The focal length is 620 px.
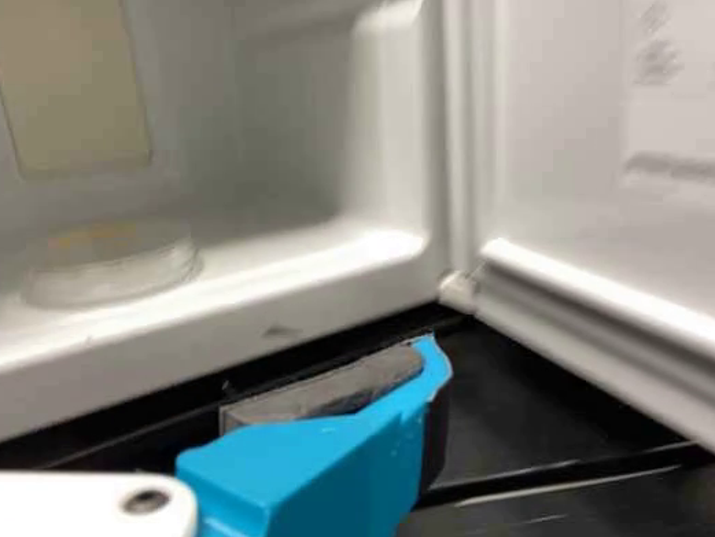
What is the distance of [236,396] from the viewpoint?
33.2 centimetres

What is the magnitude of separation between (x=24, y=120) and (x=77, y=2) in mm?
106

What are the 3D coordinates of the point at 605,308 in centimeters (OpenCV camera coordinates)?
(10.6, 1.7, 26.7)

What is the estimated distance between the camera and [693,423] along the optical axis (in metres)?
0.240

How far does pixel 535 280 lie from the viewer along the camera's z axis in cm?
31.2

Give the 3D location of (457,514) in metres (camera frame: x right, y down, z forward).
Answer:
(0.044, 0.108, 0.270)

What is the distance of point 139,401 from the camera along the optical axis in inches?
12.09

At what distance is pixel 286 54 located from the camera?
1.600 feet

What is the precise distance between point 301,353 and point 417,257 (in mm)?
93

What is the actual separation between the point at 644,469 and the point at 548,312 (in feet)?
0.275

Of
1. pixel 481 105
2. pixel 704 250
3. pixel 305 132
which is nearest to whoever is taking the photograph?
pixel 704 250

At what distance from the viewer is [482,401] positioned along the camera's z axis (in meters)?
0.360

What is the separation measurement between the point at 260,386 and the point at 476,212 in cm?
15.8

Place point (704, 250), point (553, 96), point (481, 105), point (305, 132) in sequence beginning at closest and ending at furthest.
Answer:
point (704, 250), point (553, 96), point (481, 105), point (305, 132)

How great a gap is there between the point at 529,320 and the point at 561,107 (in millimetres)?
114

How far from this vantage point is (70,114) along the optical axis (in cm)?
53.1

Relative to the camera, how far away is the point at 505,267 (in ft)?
1.103

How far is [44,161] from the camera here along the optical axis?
531 mm

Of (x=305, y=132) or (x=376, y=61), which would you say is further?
(x=305, y=132)

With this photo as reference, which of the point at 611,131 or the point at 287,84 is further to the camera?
the point at 287,84

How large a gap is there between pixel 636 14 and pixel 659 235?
0.270ft

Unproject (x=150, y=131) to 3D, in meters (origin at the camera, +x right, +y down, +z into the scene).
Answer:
(-0.188, -0.124, 0.561)

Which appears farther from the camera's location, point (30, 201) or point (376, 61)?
point (30, 201)
